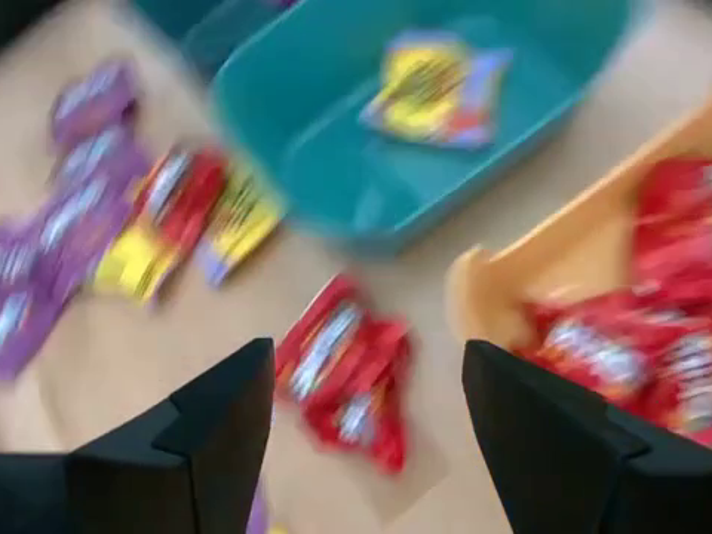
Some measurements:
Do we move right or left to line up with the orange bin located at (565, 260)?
Right, judging by the image.
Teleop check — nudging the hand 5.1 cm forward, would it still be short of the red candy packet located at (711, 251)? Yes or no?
Yes.
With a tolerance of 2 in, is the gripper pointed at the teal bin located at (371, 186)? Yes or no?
Yes.
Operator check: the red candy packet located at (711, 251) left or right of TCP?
The answer is right.
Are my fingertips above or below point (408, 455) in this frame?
In the frame, the fingertips are above point (408, 455).
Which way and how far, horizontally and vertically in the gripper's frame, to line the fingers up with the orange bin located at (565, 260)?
You'd move 12.2 cm right and 3.0 cm down.
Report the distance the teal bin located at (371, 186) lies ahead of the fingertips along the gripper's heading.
About 21.6 cm, forward only.
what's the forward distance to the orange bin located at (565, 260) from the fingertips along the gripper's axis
Around 15.1 cm to go.
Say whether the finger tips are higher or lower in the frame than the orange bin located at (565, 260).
The finger tips are lower in the frame.
